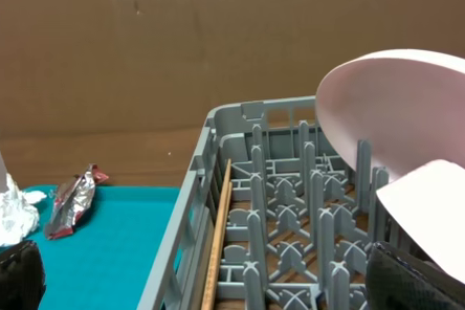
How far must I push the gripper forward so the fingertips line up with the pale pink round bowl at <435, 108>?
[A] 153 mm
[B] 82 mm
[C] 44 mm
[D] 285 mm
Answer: A
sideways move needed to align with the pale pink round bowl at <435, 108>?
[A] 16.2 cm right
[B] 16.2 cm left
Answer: A
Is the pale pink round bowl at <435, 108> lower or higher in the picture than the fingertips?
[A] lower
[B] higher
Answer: B
